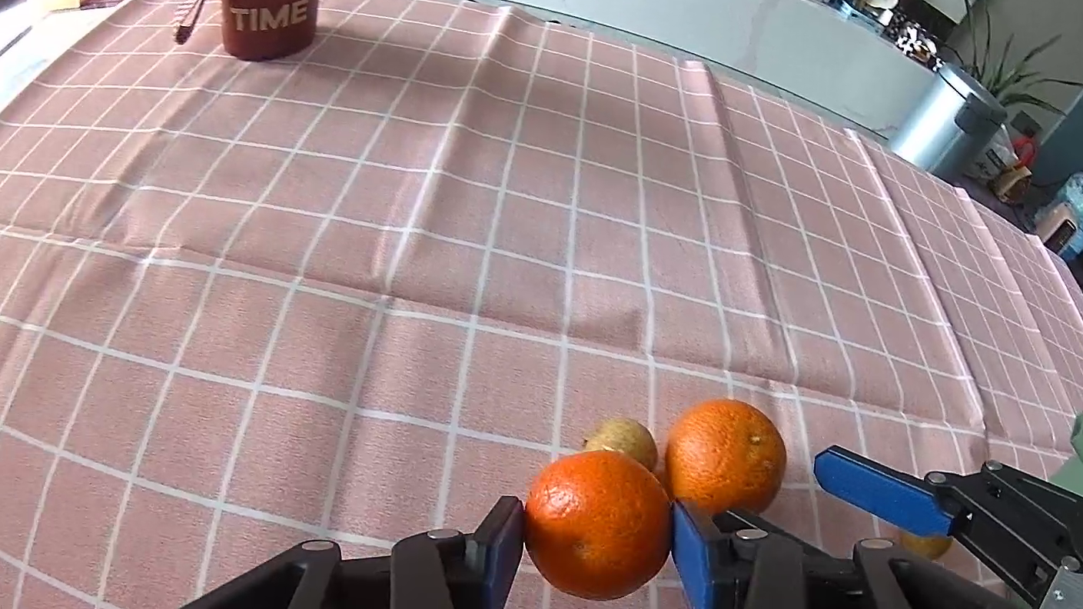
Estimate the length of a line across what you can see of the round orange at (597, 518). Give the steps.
Real size ≈ 3.9 cm
Edge pixels: (597, 450), (597, 599)
Size in pixels = 599 − 450 = 149 px
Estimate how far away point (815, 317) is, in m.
0.305
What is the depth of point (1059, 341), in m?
0.448
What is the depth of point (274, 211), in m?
0.226
